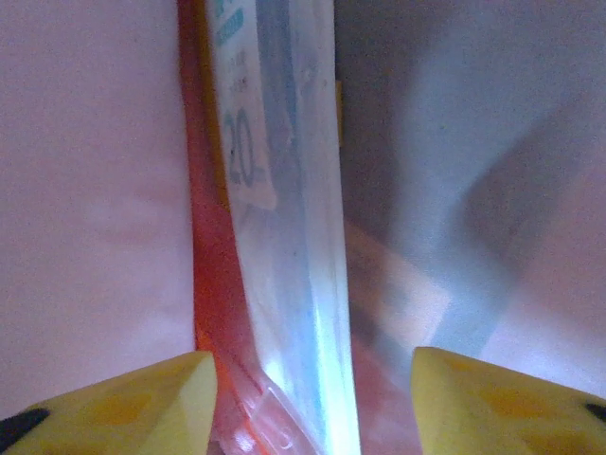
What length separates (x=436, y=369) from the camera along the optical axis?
0.253 feet

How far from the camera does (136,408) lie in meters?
0.070

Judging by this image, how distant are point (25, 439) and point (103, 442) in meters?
0.012

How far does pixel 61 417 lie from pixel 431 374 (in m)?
0.069

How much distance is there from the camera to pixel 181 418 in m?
0.072

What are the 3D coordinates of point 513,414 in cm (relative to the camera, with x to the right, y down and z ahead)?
(3.8, 3.3, 6.7)

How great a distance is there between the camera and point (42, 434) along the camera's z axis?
0.191 ft

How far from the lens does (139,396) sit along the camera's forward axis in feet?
0.232

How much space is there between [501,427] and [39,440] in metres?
0.071

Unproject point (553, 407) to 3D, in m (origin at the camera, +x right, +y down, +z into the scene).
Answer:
(0.042, 0.029, 0.062)

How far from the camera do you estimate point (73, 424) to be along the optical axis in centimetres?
6.1

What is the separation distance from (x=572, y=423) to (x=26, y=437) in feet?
0.279

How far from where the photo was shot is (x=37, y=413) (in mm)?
64

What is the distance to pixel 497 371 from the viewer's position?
0.074 metres

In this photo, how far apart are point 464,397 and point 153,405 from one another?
55mm

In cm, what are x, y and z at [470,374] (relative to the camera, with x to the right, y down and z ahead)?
(3.3, 2.8, 7.3)

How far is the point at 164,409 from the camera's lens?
65mm
